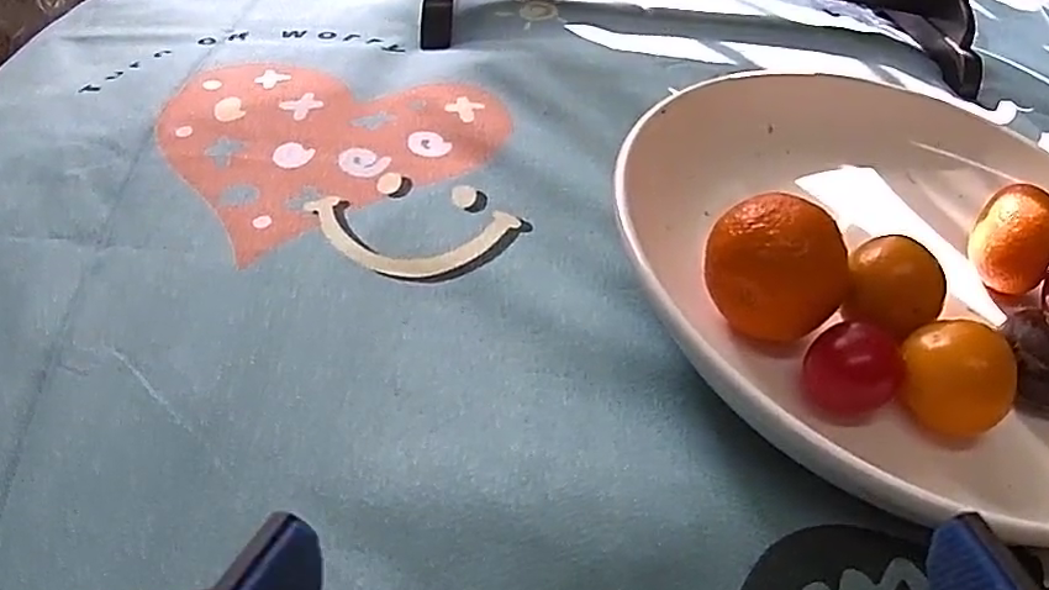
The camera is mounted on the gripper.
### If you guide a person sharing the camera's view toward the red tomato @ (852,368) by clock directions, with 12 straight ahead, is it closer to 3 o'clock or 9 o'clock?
3 o'clock

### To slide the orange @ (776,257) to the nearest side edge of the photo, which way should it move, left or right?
right

